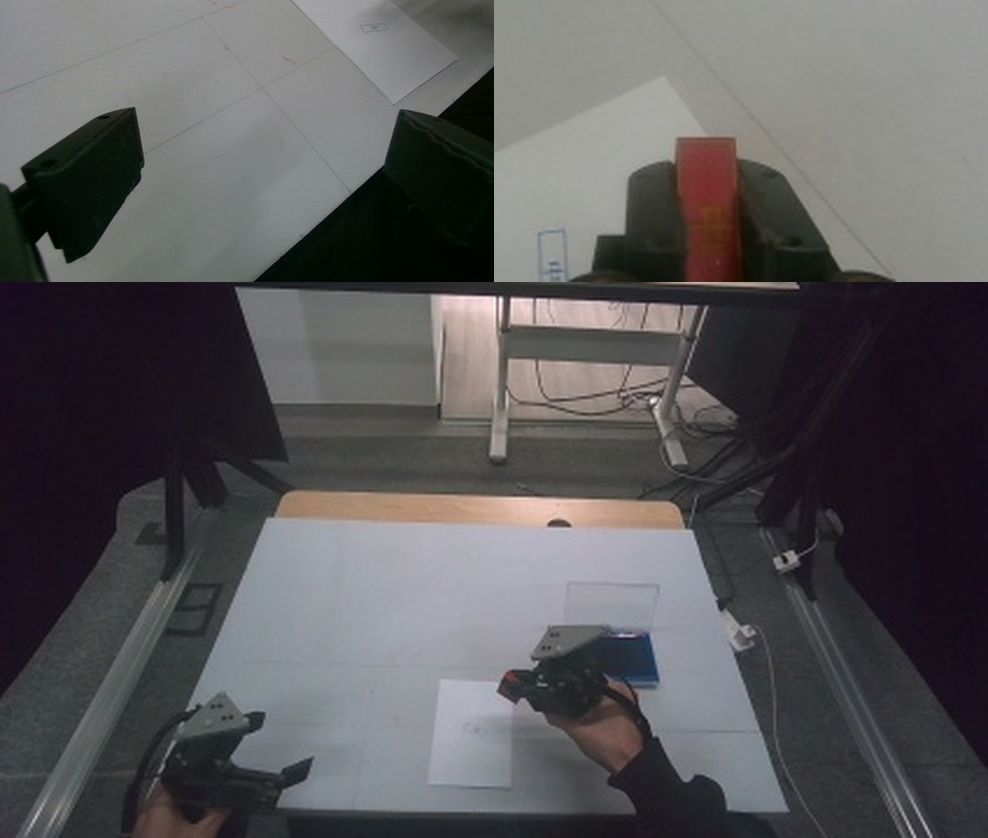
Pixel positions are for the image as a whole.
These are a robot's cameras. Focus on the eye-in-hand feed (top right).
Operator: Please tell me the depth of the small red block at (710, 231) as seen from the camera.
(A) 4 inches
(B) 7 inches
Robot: A
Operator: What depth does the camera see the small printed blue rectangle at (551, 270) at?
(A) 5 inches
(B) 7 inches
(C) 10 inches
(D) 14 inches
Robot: B
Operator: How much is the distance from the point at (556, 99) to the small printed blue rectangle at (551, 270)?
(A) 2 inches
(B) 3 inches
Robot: B
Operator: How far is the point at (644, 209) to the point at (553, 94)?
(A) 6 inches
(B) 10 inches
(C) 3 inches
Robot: A
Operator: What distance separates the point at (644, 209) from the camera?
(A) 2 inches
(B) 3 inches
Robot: B
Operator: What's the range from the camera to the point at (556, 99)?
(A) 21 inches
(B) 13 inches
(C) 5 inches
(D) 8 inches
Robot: D
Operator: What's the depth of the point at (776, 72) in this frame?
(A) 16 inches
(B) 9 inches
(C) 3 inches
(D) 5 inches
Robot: B
